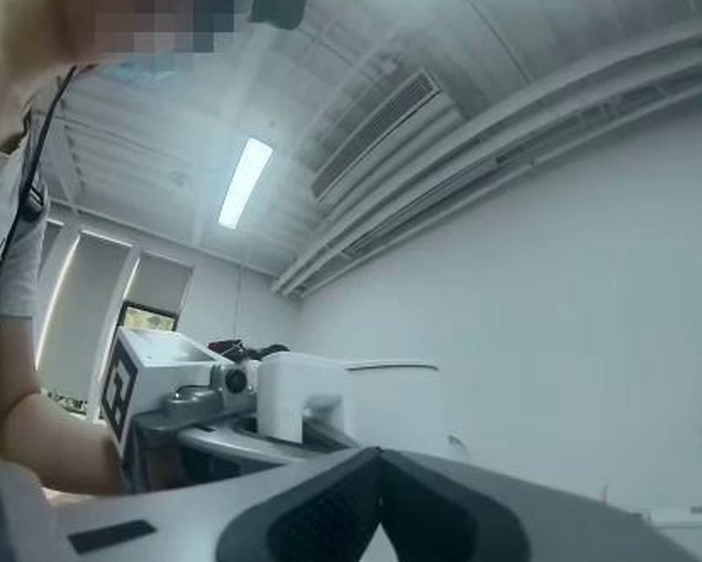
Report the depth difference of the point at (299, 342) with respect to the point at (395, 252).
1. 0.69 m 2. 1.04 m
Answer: 2. 1.04 m
